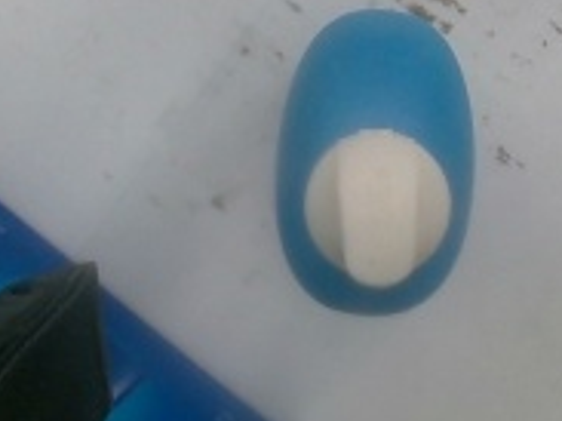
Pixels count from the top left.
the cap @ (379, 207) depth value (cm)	14.2
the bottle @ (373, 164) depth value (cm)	14.5
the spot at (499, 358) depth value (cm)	34.1
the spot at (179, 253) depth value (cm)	35.1
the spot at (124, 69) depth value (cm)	34.2
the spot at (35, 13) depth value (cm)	34.3
